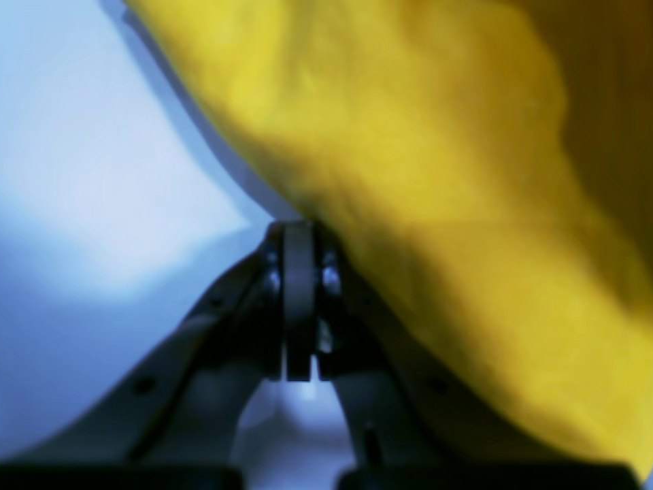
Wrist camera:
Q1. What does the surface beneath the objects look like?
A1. It is a smooth, pale surface with a bluish-white tint and a bright glare.

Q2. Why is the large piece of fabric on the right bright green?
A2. It isn't green; the fabric is yellow.

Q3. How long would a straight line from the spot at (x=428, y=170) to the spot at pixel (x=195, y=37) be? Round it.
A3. They're about 0.08 m apart.

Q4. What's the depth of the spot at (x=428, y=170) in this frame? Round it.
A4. 0.11 m or so.

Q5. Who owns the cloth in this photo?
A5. The photo can't show who owns the cloth.

